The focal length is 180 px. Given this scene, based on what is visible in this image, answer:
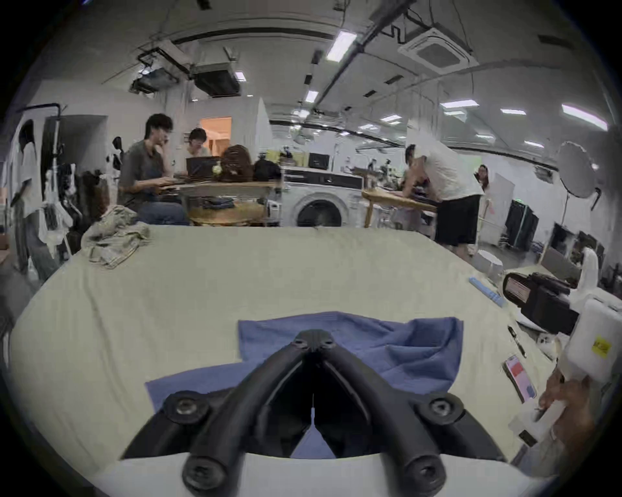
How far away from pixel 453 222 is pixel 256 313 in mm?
1521

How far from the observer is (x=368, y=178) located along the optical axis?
129.3 centimetres

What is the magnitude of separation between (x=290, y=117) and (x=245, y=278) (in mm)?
8082

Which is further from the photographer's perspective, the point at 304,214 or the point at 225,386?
the point at 304,214

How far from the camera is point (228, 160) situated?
3.581 feet

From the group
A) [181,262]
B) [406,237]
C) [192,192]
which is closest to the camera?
[181,262]

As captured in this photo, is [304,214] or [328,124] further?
[328,124]

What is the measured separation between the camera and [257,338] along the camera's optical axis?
308mm

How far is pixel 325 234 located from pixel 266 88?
7.133 m

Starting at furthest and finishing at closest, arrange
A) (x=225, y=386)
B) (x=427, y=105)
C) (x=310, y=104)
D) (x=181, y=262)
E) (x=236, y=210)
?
(x=310, y=104), (x=427, y=105), (x=236, y=210), (x=181, y=262), (x=225, y=386)

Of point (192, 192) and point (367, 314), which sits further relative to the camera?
point (192, 192)

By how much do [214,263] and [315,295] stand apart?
329 mm

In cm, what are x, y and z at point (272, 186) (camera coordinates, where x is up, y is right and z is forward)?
(43.6, -27.2, 122.7)

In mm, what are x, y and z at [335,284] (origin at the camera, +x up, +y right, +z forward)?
(-101, 67, 509)

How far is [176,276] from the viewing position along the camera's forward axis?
436 millimetres

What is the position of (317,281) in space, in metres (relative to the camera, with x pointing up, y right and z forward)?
(-0.090, 0.017, 0.516)

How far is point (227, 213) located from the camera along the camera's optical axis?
1518mm

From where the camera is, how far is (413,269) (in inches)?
24.95

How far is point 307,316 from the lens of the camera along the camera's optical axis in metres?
0.377

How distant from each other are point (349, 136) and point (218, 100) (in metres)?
5.366

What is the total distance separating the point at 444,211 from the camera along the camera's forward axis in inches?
47.80

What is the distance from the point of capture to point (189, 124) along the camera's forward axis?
4170 millimetres

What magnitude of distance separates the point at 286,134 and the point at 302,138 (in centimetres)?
67.5
